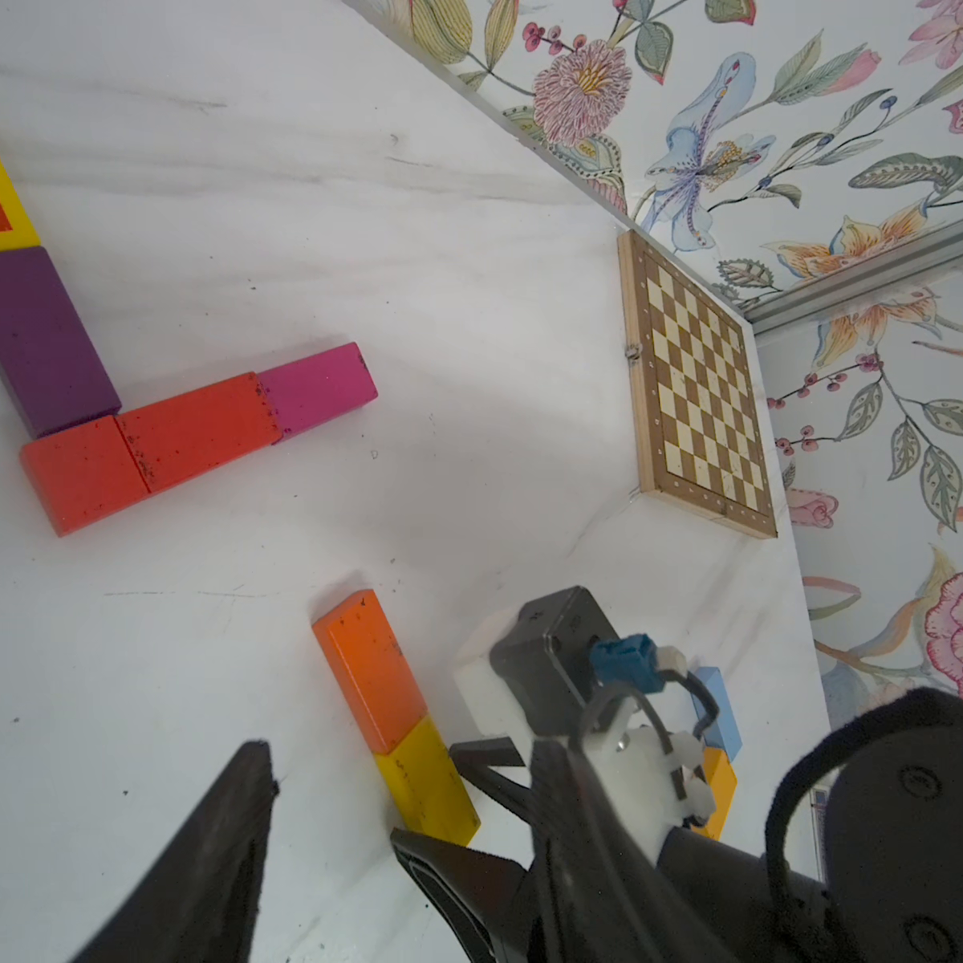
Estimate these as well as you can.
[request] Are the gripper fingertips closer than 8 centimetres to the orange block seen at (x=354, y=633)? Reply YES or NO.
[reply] NO
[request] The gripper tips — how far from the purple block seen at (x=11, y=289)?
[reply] ~19.2 centimetres
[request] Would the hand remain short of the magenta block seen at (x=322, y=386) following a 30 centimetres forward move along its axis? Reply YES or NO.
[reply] NO
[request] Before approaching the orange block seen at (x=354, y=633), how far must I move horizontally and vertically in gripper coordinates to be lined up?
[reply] 2.1 centimetres to the left, then 7.6 centimetres down
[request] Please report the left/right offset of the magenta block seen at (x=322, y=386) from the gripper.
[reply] 3.8 centimetres to the left
